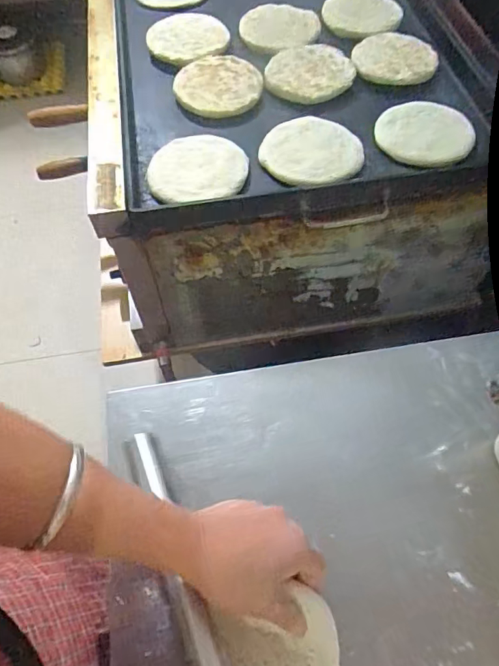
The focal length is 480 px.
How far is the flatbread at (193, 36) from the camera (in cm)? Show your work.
Opposite edges: (148, 51), (225, 26)
Actual span ≈ 12.4 cm
Span in the image = √((225 - 148)² + (51 - 26)²) = 81 px
Depth = focal length · actual span / span in the image = 480 · 12.4 / 81 = 73.5 cm
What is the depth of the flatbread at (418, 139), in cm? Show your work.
Opposite edges: (373, 133), (476, 134)
Actual span ≈ 13.8 cm
Span in the image = √((476 - 373)² + (134 - 133)²) = 103 px
Depth = focal length · actual span / span in the image = 480 · 13.8 / 103 = 64.3 cm
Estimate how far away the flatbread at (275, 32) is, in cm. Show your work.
Opposite edges: (240, 38), (318, 15)
Actual span ≈ 12.7 cm
Span in the image = √((318 - 240)² + (38 - 15)²) = 81 px
Depth = focal length · actual span / span in the image = 480 · 12.7 / 81 = 75.3 cm
